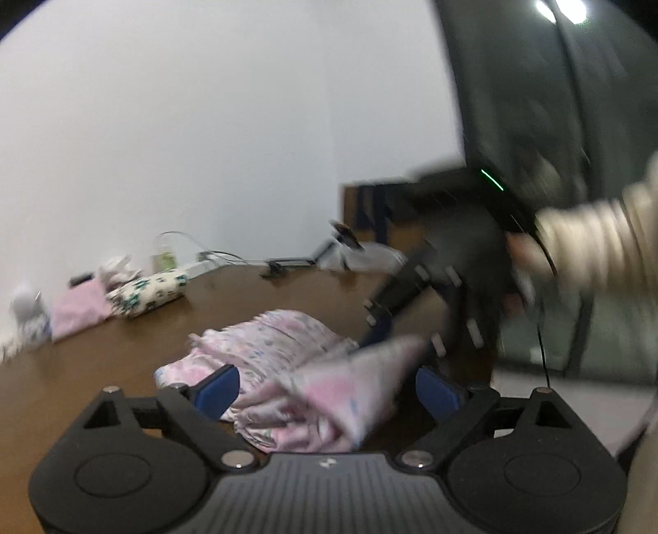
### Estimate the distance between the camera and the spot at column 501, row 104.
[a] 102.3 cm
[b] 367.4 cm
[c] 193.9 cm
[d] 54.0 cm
a

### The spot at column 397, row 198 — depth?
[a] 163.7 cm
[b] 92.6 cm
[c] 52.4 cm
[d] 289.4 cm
b

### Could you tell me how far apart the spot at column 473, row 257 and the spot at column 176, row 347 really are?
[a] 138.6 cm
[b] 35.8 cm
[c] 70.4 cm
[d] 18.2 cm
b

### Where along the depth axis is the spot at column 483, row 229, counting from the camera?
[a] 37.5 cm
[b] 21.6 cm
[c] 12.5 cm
b

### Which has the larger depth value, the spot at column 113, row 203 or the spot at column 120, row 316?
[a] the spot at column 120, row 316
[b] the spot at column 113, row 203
b

